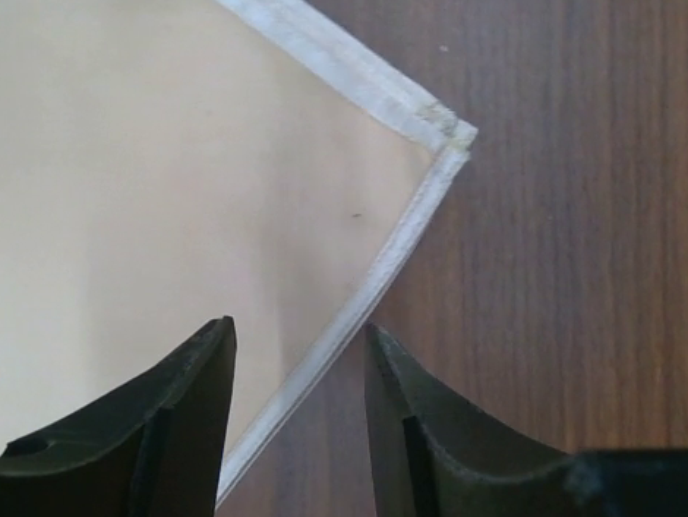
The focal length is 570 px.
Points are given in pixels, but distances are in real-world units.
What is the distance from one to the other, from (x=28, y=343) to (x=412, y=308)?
142 millimetres

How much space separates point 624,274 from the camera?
0.652ft

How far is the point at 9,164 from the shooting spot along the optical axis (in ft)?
0.65

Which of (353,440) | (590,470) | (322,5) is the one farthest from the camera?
(353,440)

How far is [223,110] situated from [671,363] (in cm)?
18.0

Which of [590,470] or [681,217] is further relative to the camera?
[681,217]

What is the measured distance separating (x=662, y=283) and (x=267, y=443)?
15.2 centimetres

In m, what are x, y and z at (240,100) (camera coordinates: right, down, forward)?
(-0.035, -0.054, 0.191)

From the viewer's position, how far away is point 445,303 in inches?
7.98

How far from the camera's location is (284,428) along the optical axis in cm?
21.3

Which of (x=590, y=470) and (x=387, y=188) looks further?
(x=387, y=188)

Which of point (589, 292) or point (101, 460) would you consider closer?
point (101, 460)

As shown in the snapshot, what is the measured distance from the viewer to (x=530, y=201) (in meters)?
0.20

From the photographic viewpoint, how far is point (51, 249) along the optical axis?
20.3 centimetres

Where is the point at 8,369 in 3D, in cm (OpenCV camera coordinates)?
(-12.7, 4.2, 21.1)

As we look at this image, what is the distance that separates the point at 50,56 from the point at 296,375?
14.1 centimetres

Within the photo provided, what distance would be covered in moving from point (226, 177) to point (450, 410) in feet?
0.43

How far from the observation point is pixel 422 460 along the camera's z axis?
72 mm

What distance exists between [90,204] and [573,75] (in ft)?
0.56

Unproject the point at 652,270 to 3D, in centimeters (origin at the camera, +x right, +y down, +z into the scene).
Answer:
(10.6, 0.4, 19.8)

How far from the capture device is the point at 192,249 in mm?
200

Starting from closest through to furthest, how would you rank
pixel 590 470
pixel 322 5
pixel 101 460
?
pixel 590 470 < pixel 101 460 < pixel 322 5

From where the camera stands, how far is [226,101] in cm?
19.2
